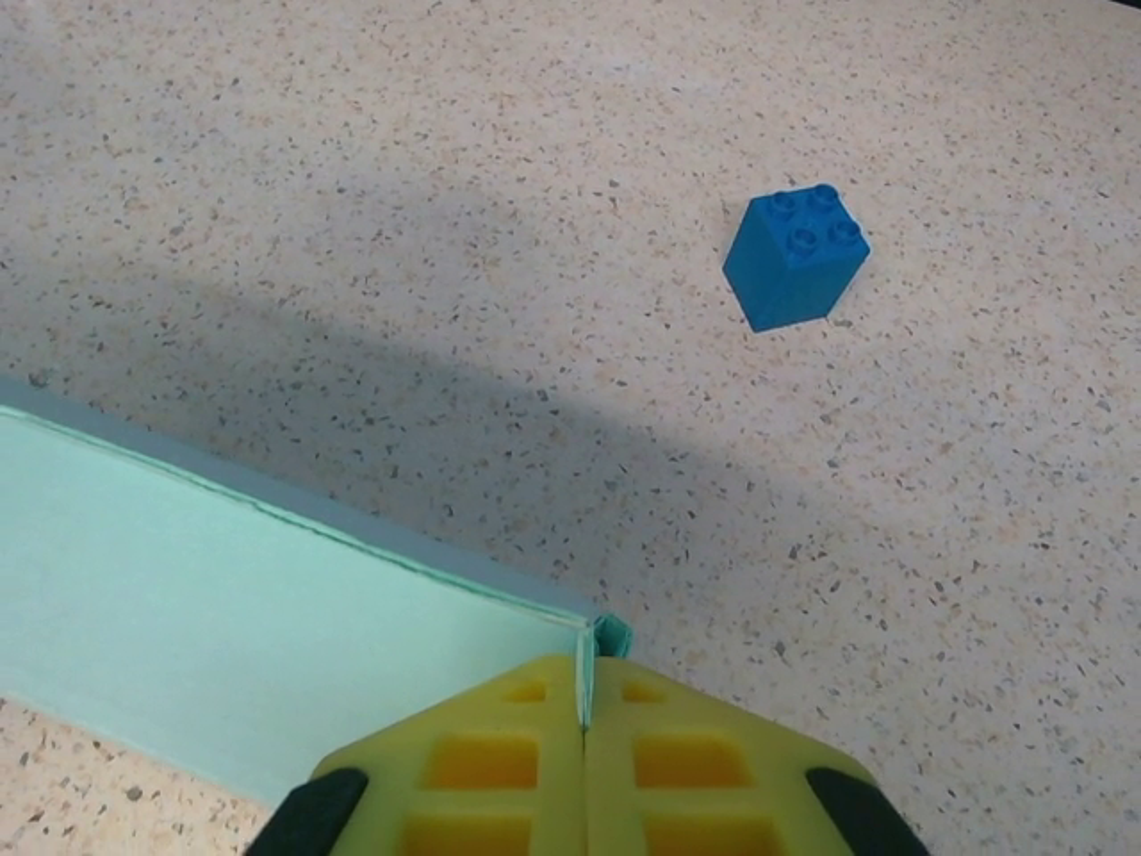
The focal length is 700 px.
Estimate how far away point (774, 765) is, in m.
0.064
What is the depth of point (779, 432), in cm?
24.4
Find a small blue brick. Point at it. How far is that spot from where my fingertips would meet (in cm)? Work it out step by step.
Where the fingertips would meet: pixel (583, 694), depth ≈ 9.3 cm
Small blue brick: pixel (797, 250), depth ≈ 23.0 cm
Ahead = object depth − fingertip depth = 23.0 − 9.3 = 13.7 cm
Right of the fingertips ≈ 7.3 cm
Down from the fingertips ≈ -9.6 cm
Total distance = √(ahead² + right² + down²) = √(13.7² + 7.3² + (-9.6)²) = 18.3 cm
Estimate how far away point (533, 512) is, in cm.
22.4
